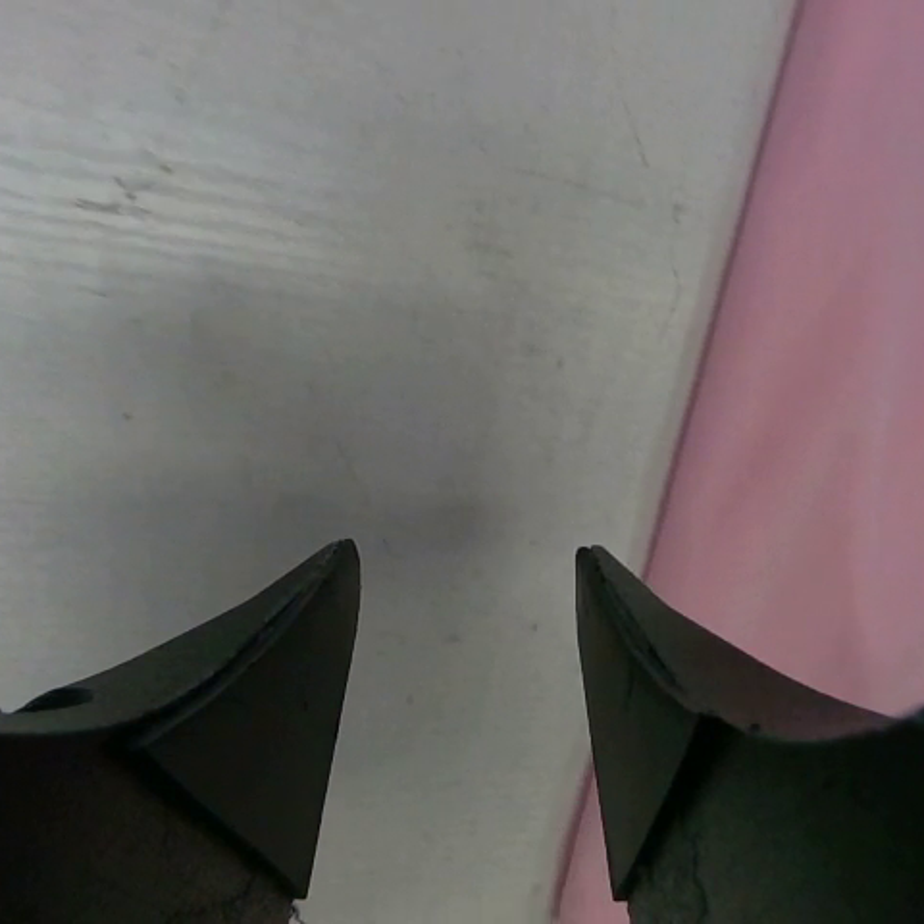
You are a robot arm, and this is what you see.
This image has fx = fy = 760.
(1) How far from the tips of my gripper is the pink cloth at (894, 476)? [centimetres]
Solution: 17.3 cm
